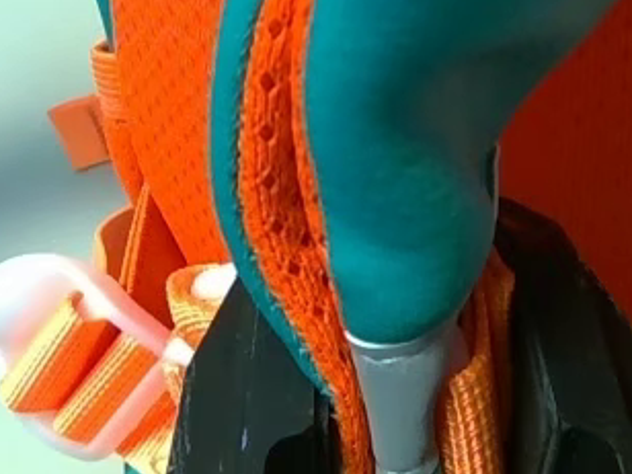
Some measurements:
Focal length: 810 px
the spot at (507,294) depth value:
9.1 cm
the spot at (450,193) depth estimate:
7.1 cm
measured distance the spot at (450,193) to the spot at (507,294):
2.5 cm
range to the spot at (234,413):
8.2 cm
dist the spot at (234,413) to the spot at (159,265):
7.1 cm
